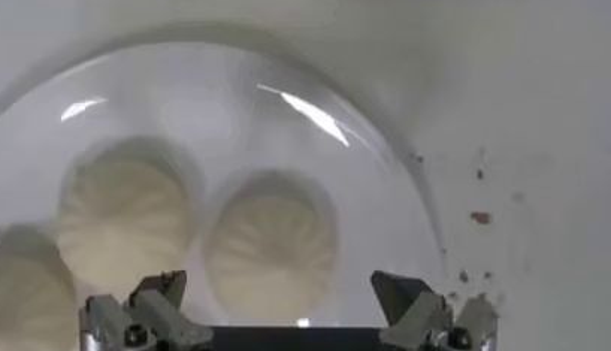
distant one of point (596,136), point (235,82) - Point (596,136)
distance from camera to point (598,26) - 37.8 centimeters
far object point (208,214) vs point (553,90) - Point (553,90)
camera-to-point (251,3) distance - 33.0 centimeters
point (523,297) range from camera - 35.4 centimeters
